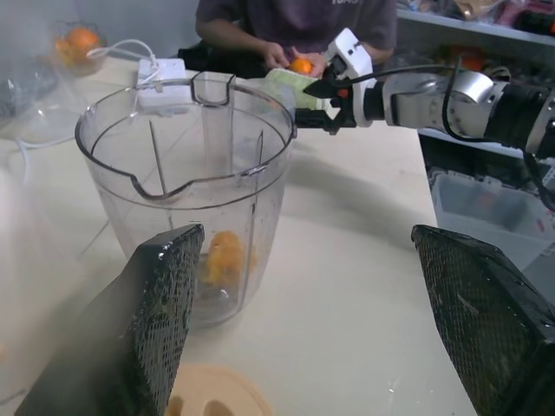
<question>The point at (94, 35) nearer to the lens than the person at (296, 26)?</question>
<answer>yes</answer>
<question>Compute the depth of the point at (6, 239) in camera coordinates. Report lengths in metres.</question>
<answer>0.183 m</answer>
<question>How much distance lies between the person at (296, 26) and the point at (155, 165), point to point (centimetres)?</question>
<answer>74.8 cm</answer>
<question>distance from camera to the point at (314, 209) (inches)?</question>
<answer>16.6 in</answer>
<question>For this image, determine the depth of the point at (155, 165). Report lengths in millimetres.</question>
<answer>265 mm</answer>
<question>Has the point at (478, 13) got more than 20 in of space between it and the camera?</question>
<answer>yes</answer>
